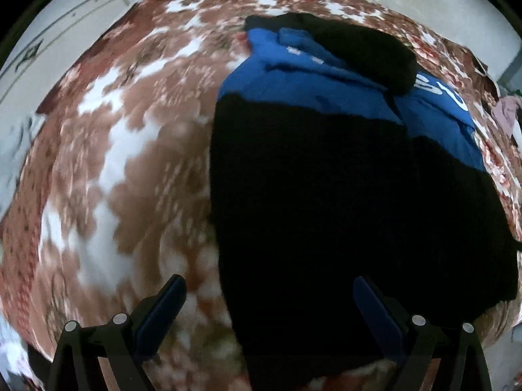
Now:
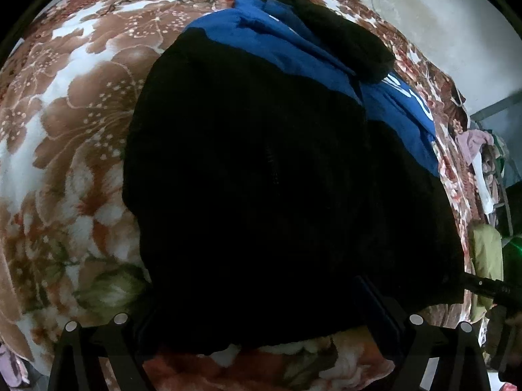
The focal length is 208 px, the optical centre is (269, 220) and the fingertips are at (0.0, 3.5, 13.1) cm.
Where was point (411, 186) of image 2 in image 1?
[462, 196]
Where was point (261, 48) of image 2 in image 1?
[297, 95]
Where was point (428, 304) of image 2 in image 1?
[488, 306]
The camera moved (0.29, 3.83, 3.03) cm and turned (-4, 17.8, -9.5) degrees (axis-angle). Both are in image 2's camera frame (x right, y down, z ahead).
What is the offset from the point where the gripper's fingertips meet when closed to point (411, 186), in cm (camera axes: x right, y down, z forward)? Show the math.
In image 1: (462, 196)
Lens distortion: too large to triangulate
Depth by eye: about 25.0 cm
Right of the camera: about 20.7 cm
Down from the camera: about -5.0 cm
From the fingertips = (right, down, depth) - fingertips = (20.7, -5.0, 25.0) - (0.0, 3.5, 13.1) = (20.7, -8.5, 11.9) cm
Between the fingers? no
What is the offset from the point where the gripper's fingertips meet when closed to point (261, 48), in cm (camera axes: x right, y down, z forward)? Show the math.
In image 1: (297, 95)
Lens distortion: too large to triangulate
Depth by eye: about 18.9 cm
Right of the camera: about -1.0 cm
Down from the camera: about -21.0 cm
From the fingertips = (right, down, depth) - fingertips = (-1.0, -21.0, 18.9) - (0.0, 3.5, 13.1) = (-1.0, -24.5, 5.8) cm
Between the fingers? no
